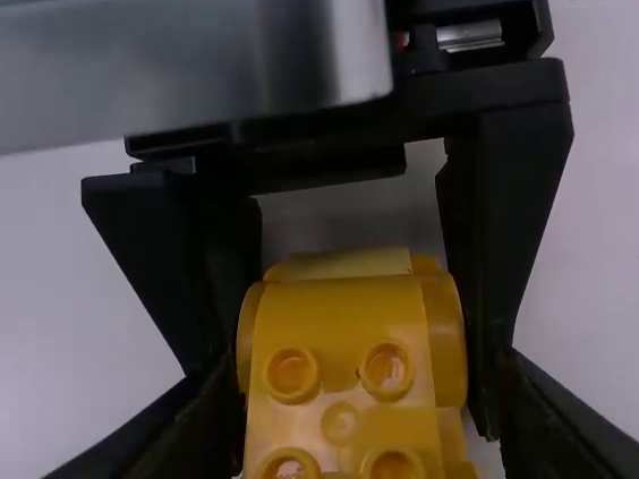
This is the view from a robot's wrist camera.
Getting the TCP in line with the small yellow plastic block @ column 351, row 349 takes 0.003 meters to the left and 0.013 meters up.
